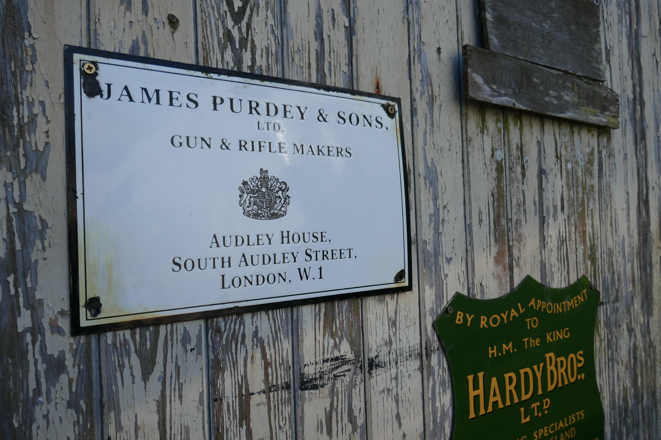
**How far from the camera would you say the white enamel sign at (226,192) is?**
63.4cm.

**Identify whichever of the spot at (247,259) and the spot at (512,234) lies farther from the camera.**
The spot at (512,234) is further away.

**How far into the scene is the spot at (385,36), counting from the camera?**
Estimated at 79.3cm.

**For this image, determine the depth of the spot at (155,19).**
Maybe 62.4cm.

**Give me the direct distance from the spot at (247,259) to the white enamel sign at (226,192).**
Looks like 9.3cm.

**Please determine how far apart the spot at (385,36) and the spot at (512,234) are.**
About 44.2cm, straight-line.

